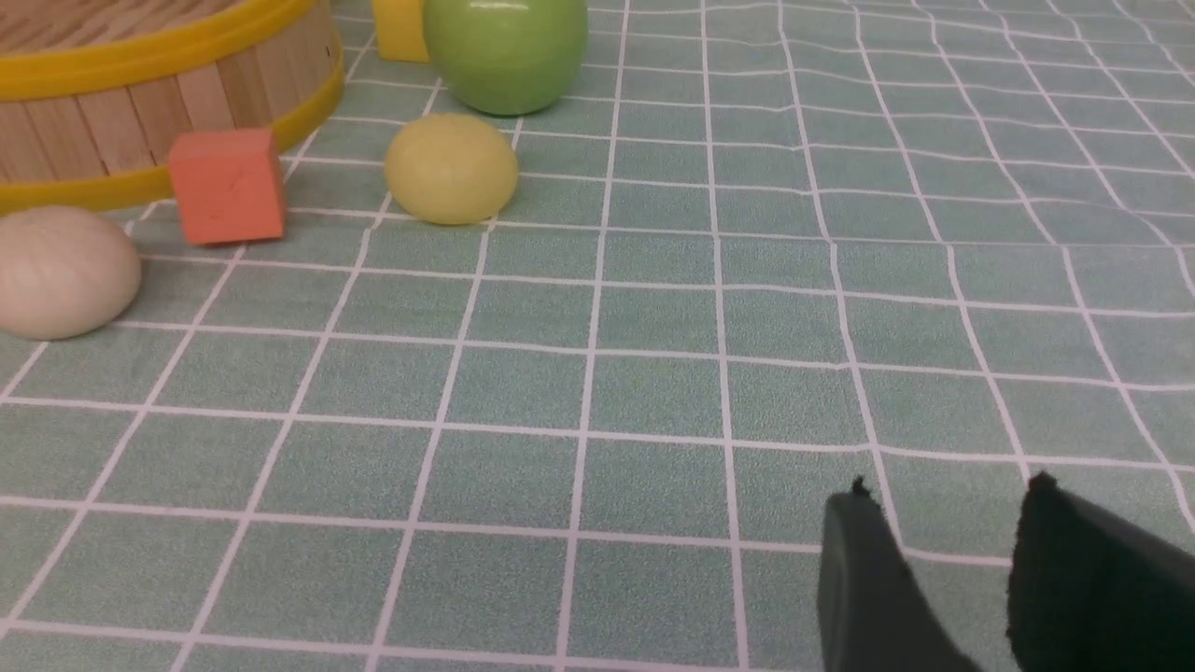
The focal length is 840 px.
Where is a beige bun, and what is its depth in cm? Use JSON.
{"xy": [61, 272], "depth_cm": 30.5}
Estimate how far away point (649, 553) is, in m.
0.237
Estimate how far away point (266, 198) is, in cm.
34.9
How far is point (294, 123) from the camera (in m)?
0.417
